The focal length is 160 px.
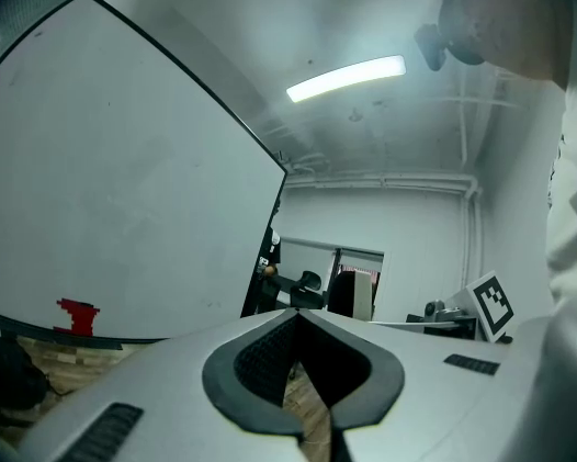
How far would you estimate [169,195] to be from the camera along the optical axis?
0.444 m

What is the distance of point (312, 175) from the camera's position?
2.896 m

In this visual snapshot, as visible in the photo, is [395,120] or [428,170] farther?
[428,170]

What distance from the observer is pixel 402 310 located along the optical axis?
1.776 m

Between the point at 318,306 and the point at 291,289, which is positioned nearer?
the point at 318,306

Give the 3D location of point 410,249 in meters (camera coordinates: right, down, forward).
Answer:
(1.684, 0.268, 1.958)

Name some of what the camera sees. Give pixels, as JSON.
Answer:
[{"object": "whiteboard", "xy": [88, 187]}]

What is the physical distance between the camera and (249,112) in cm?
236.5

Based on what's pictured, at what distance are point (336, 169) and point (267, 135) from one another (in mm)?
1356

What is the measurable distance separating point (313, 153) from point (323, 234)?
4.655 feet

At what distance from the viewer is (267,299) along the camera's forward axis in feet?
6.196

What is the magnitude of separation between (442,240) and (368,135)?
181.3 cm

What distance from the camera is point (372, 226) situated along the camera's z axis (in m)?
2.342

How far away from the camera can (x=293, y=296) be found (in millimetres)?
1916

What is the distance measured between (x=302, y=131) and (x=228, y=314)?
2641 millimetres

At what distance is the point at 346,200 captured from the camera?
2.688 m

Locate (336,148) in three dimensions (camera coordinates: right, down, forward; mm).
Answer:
(761, -1325, 2422)

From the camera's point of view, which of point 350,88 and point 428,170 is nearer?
point 350,88
